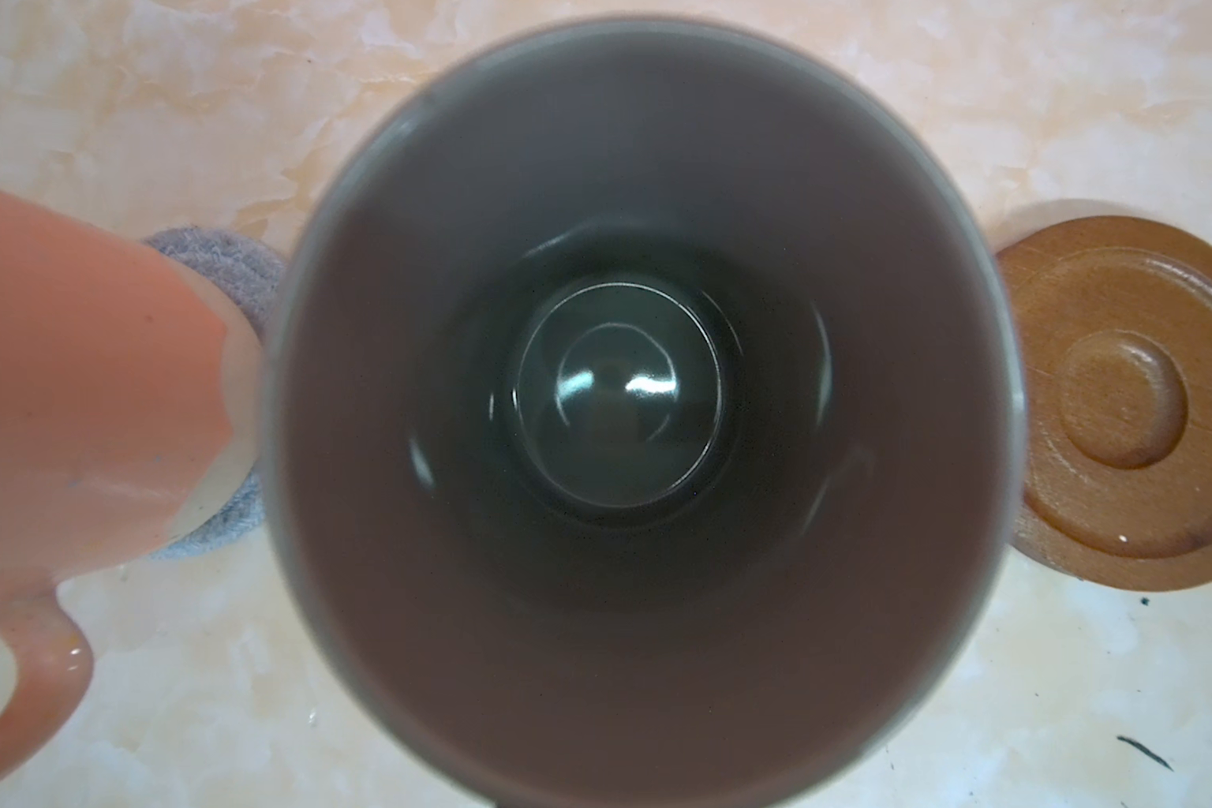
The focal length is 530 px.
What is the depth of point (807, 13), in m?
0.194
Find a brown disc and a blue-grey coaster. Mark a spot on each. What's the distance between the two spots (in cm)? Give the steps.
Brown disc: pixel (1154, 406), depth ≈ 16.8 cm
Blue-grey coaster: pixel (219, 259), depth ≈ 18.4 cm
Gap in the image plane ≈ 31.3 cm
Depth gap = 18.4 - 16.8 = 1.6 cm
Straight-line distance = √(gap in the image plane² + depth gap²) = √(31.3² + 1.6²) = 31.3 cm
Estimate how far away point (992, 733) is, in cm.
16.3
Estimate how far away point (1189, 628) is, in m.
0.164
